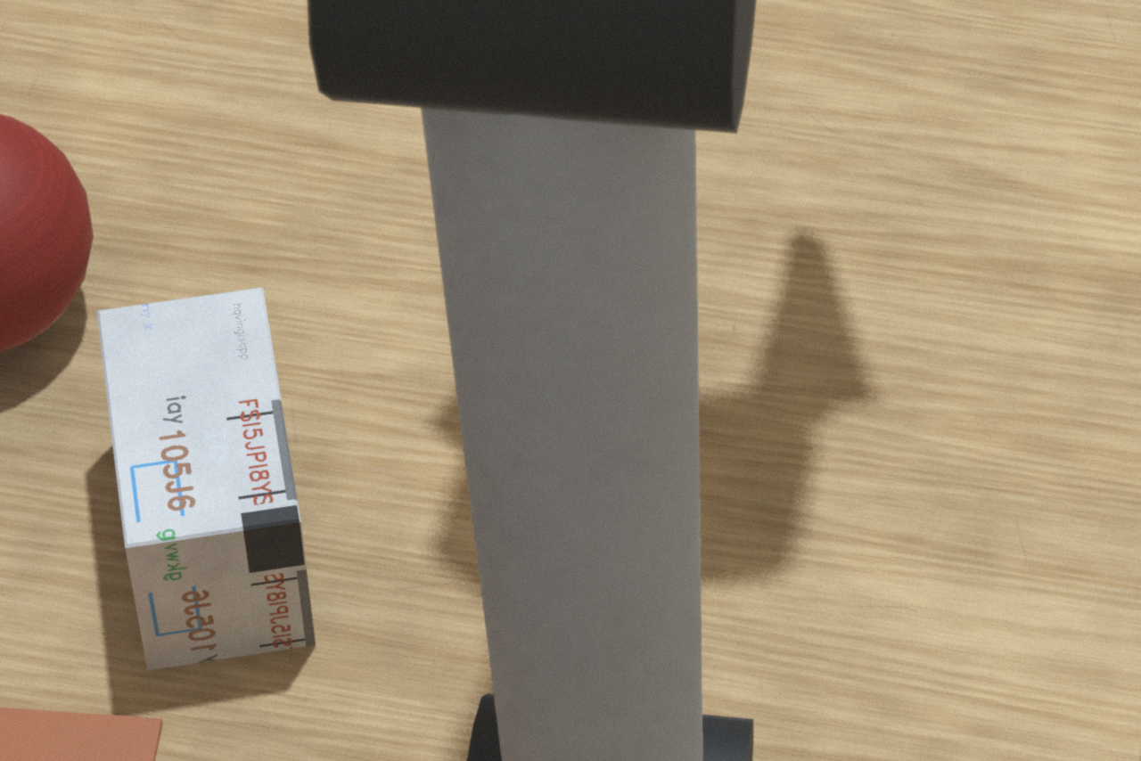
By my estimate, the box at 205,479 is 102 cm from the camera.
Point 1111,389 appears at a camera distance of 112 cm.
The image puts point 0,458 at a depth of 110 cm.
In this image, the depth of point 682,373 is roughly 68 cm.
